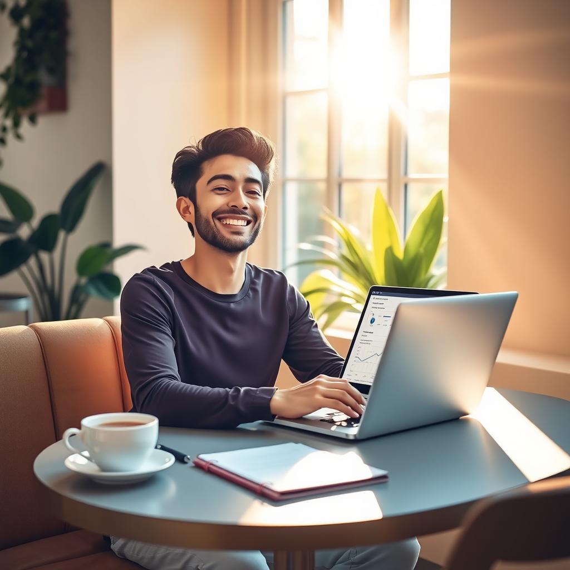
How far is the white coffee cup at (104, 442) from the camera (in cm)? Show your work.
Opposite edges: (62, 439), (157, 439)
True span parallel to the image plane ~ 13.5 cm
Span in pixels = 157 - 62 = 95 px
Focal length ~ 770 px
Depth = focal length * true span / span in pixels = 770 * 13.5 / 95 = 109.4 cm
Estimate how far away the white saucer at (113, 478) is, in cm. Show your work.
Opposite edges: (65, 466), (175, 459)
True span parallel to the image plane ~ 15.8 cm
Span in pixels = sqrt((175 - 65)**2 + (466 - 459)**2) = 110 px
Depth = focal length * true span / span in pixels = 770 * 15.8 / 110 = 110.6 cm
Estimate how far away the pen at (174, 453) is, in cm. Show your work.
Opposite edges: (155, 446), (191, 462)
True span parallel to the image plane ~ 6.1 cm
Span in pixels = sqrt((191 - 155)**2 + (462 - 446)**2) = 39 px
Depth = focal length * true span / span in pixels = 770 * 6.1 / 39 = 120.4 cm
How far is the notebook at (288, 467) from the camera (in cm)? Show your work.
Opposite edges: (192, 461), (386, 478)
True span parallel to the image plane ~ 28.6 cm
Span in pixels = sqrt((386 - 192)**2 + (478 - 461)**2) = 195 px
Depth = focal length * true span / span in pixels = 770 * 28.6 / 195 = 112.9 cm
